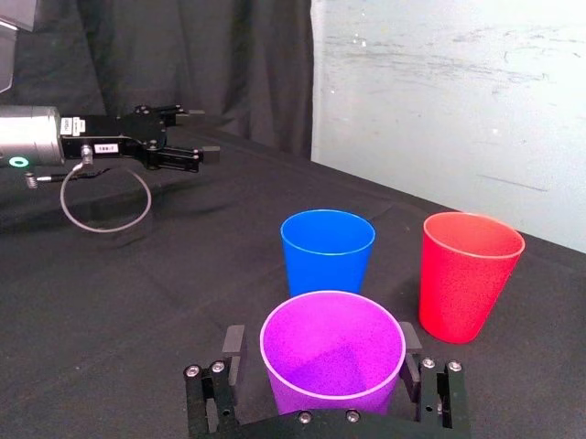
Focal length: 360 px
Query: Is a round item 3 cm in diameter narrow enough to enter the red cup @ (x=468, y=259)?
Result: yes
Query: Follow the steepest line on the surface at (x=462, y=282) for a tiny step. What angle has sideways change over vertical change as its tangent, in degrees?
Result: 10
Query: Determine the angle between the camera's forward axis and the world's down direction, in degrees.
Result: 63
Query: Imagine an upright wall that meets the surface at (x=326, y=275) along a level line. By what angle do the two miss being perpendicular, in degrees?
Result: 82
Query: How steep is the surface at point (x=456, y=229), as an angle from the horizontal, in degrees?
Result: 85
